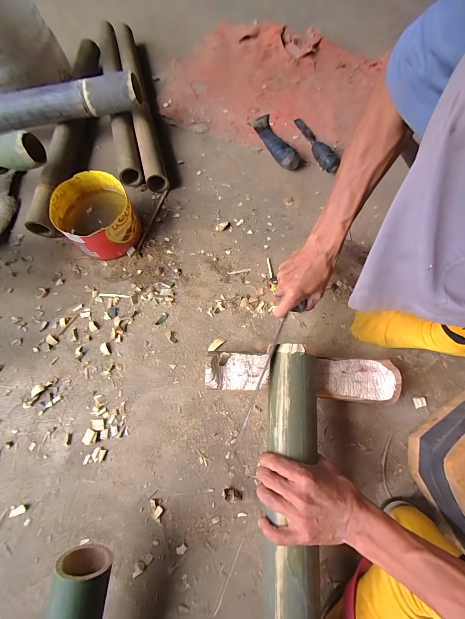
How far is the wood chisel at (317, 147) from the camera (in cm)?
64.9
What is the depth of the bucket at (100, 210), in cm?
57.5
